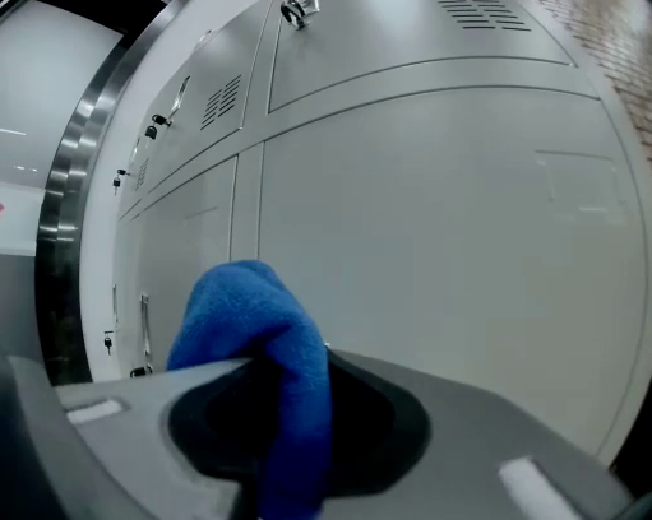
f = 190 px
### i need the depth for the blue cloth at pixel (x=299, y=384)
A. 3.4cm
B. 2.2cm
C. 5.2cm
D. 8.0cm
D

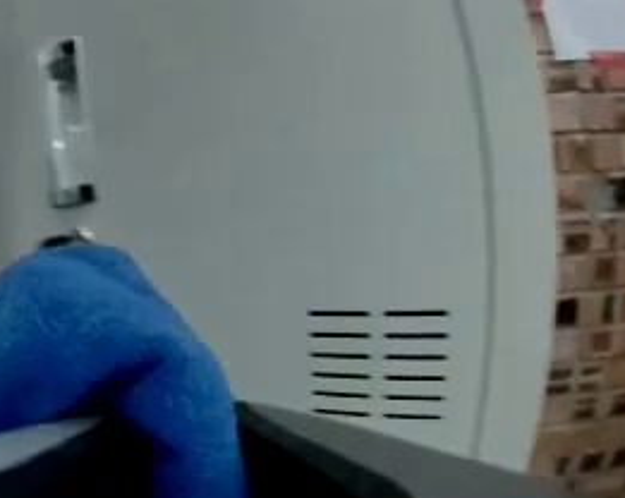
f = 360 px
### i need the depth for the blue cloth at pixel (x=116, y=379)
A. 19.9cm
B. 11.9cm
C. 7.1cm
C

